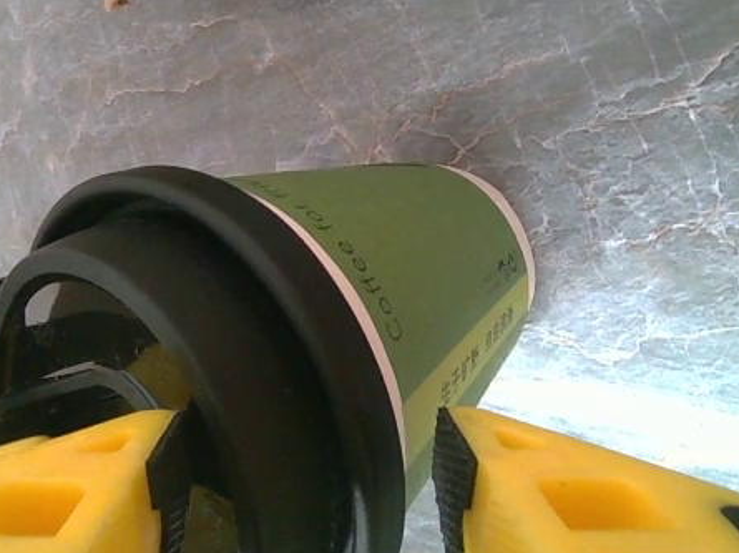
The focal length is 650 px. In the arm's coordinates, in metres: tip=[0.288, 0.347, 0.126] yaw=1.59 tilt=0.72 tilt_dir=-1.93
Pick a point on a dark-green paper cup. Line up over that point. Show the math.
Dark-green paper cup: at (437, 256)
Going straight down, the gripper lands at: (313, 436)
Error right in the picture ≈ -0.004 m
Error up in the picture ≈ 0.015 m
Picture right, in the arm's axes = (cos(yaw), sin(yaw)) = (cos(1.59), sin(1.59)) = (-0.019, 1.000)
Picture up, in the arm's axes = (-sin(yaw), cos(yaw)) = (-1.000, -0.019)
Move = error right · picture right + error up · picture up = -0.004 · (-0.019, 1.000) + 0.015 · (-1.000, -0.019) = (-0.015, -0.004) m
New position = tip + move = (0.288, 0.347) + (-0.015, -0.004) = (0.273, 0.343) m
Length of the move = √((-0.015)² + (-0.004)²) = 0.016 m
Lined up already (within 0.02 m)? 0.016 < 0.02, so yes
